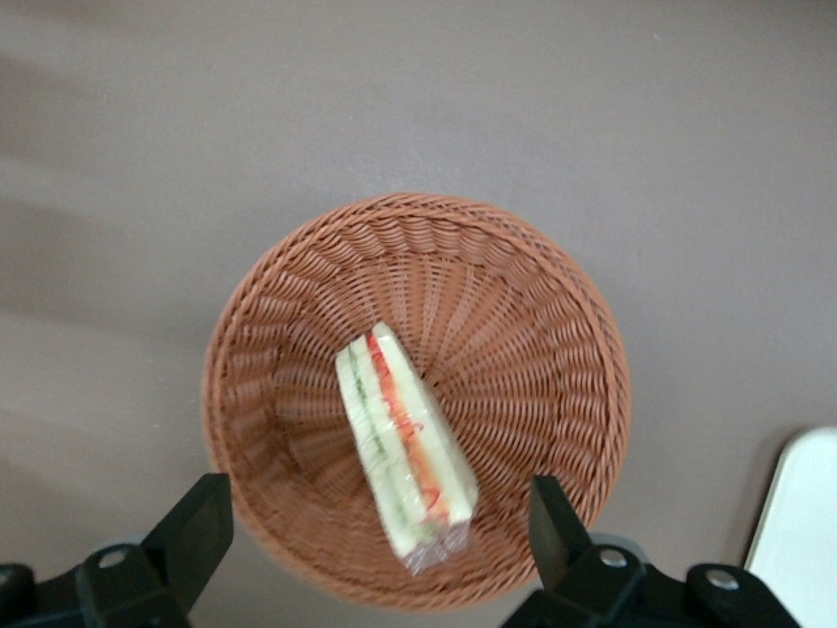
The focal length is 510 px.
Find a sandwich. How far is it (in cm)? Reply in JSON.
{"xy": [402, 458], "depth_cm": 30.1}
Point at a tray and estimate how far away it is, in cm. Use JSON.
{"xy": [806, 525], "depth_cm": 40.6}
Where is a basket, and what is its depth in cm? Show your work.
Position in the image: (549, 340)
Opposite edges: (260, 539), (571, 260)
Size in pixels = sqrt((571 - 260)^2 + (539 - 260)^2) = 418 px
True size: about 28.9 cm
Distance from the camera = focal length * true size / size in pixels = 510 * 28.9 / 418 = 35.3 cm
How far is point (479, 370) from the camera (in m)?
0.38
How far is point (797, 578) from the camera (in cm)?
41.1
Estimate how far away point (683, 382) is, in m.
0.40
